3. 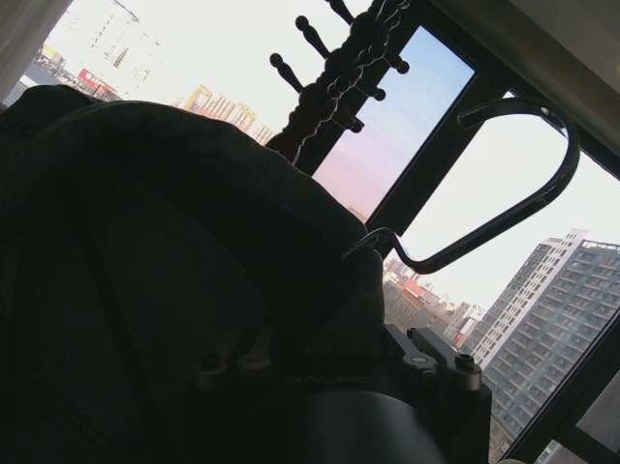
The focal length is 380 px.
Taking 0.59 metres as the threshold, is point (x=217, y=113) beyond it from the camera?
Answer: Yep
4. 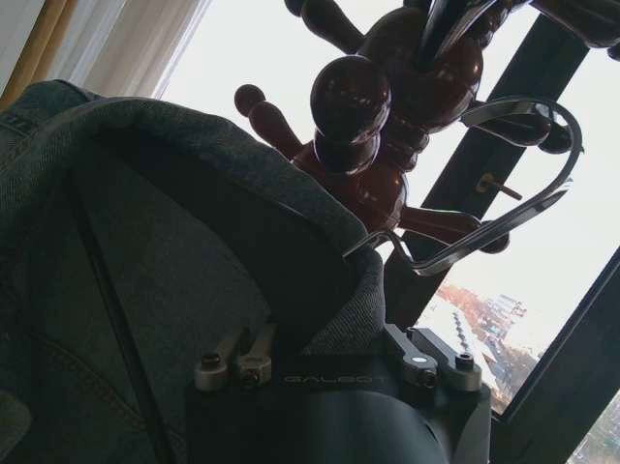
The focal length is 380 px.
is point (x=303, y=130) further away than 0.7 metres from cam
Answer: Yep
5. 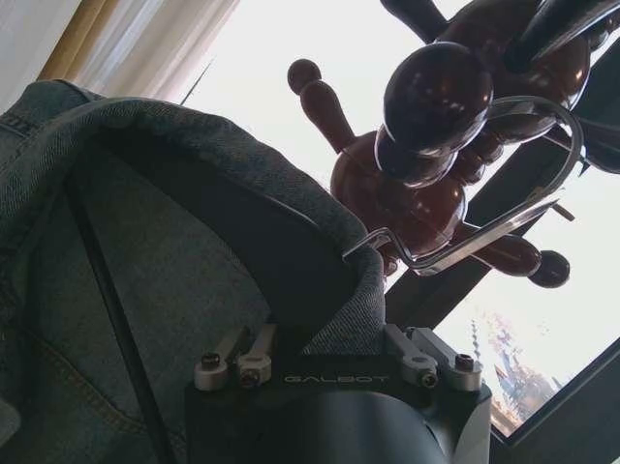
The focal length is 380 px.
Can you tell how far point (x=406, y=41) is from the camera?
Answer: 1.2 metres
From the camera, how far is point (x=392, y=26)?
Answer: 1.2 metres
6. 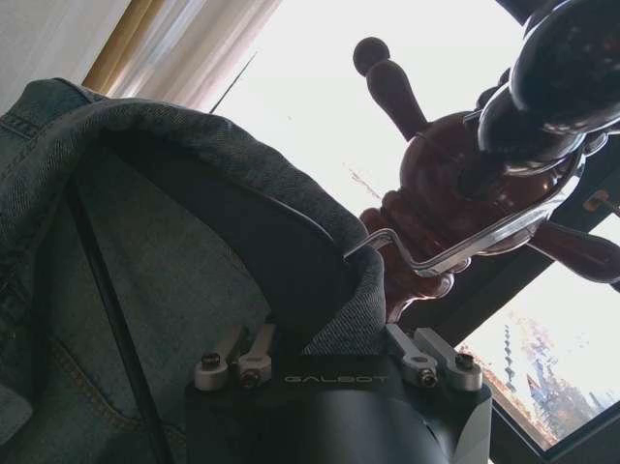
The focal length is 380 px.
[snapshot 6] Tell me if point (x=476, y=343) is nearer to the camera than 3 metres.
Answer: Yep
